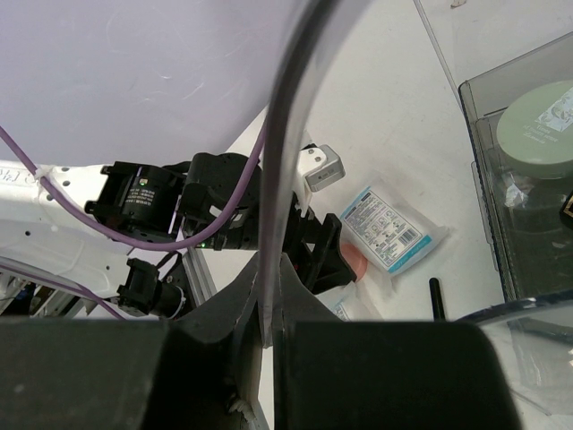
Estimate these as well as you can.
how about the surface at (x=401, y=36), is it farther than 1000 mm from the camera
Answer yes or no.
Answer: No
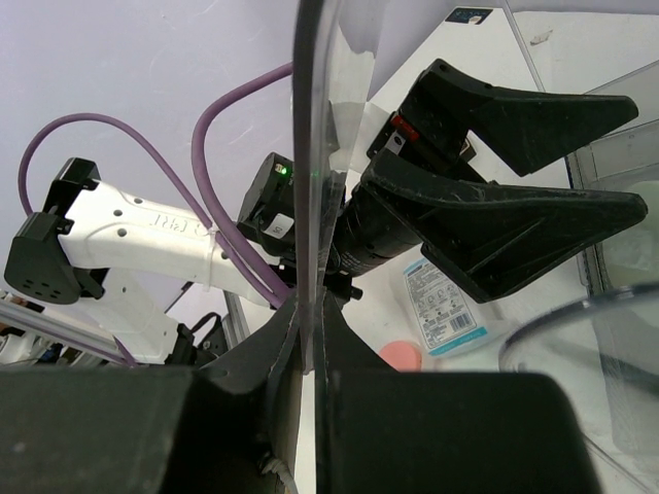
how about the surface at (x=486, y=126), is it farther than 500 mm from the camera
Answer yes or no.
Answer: No
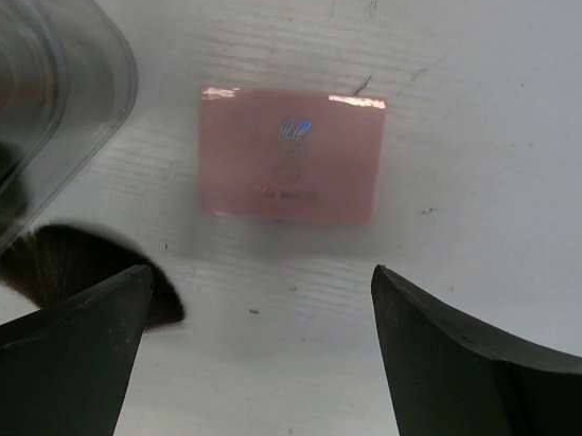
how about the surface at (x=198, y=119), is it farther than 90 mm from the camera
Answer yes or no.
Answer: Yes
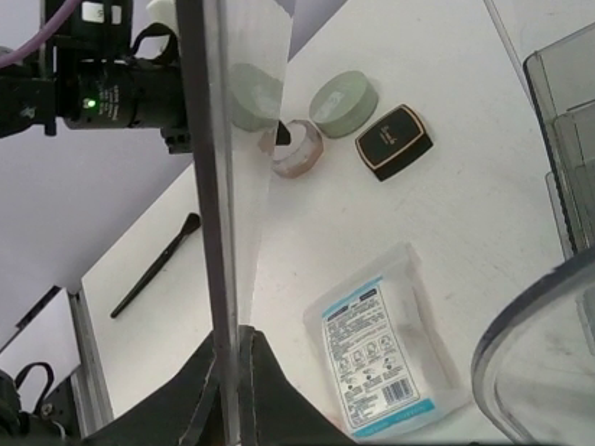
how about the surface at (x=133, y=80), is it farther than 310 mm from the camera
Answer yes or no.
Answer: Yes
